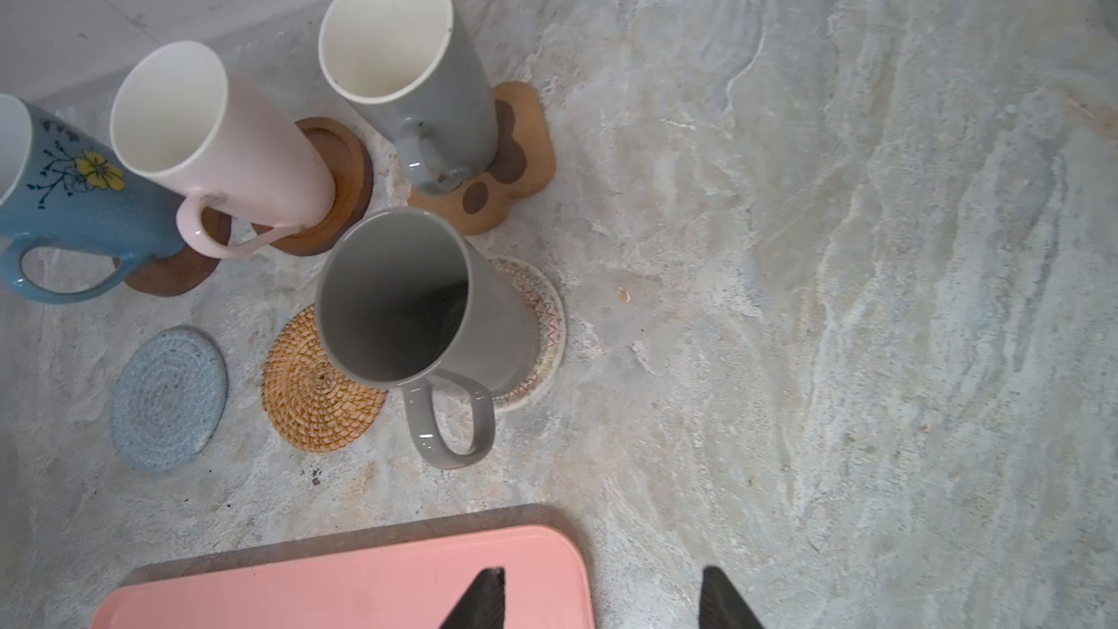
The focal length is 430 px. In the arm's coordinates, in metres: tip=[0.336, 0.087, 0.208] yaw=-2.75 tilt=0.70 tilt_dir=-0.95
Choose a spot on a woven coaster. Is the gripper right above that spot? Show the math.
Woven coaster: pixel (321, 407)
Spot straight below the gripper: (643, 495)
Gap right in the image: about -0.240 m
Gap up in the image: about 0.058 m
Image right, in the arm's axes = (cos(yaw), sin(yaw)) = (cos(-2.75), sin(-2.75)) = (-0.924, -0.382)
Image up, in the arm's axes = (-sin(yaw), cos(yaw)) = (0.382, -0.924)
Move = gap right * image right + gap up * image up = -0.240 * (-0.924, -0.382) + 0.058 * (0.382, -0.924) = (0.244, 0.038) m
Target = tip + move = (0.336, 0.087) + (0.244, 0.038) = (0.580, 0.125) m
Distance to move = sqrt(0.244^2 + 0.038^2) = 0.247 m
Lined up (within 0.02 m)? 0.247 >= 0.02, so no
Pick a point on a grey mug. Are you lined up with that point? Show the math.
Grey mug: pixel (397, 55)
Spot straight below the gripper: (643, 495)
Gap right in the image: about -0.138 m
Gap up in the image: about 0.253 m
Image right, in the arm's axes = (cos(yaw), sin(yaw)) = (cos(-2.75), sin(-2.75)) = (-0.924, -0.382)
Image up, in the arm's axes = (-sin(yaw), cos(yaw)) = (0.382, -0.924)
Move = gap right * image right + gap up * image up = -0.138 * (-0.924, -0.382) + 0.253 * (0.382, -0.924) = (0.224, -0.181) m
Target = tip + move = (0.336, 0.087) + (0.224, -0.181) = (0.560, -0.094) m
Distance to move = sqrt(0.224^2 + (-0.181)^2) = 0.288 m
Lined up (within 0.02 m)? 0.288 >= 0.02, so no
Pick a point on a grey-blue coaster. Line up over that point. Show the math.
Grey-blue coaster: pixel (171, 389)
Spot straight below the gripper: (643, 495)
Gap right in the image: about -0.378 m
Gap up in the image: about 0.076 m
Image right, in the arm's axes = (cos(yaw), sin(yaw)) = (cos(-2.75), sin(-2.75)) = (-0.924, -0.382)
Image up, in the arm's axes = (-sin(yaw), cos(yaw)) = (0.382, -0.924)
Move = gap right * image right + gap up * image up = -0.378 * (-0.924, -0.382) + 0.076 * (0.382, -0.924) = (0.378, 0.074) m
Target = tip + move = (0.336, 0.087) + (0.378, 0.074) = (0.714, 0.161) m
Distance to move = sqrt(0.378^2 + 0.074^2) = 0.385 m
Lined up already (within 0.02 m)? 0.385 >= 0.02, so no
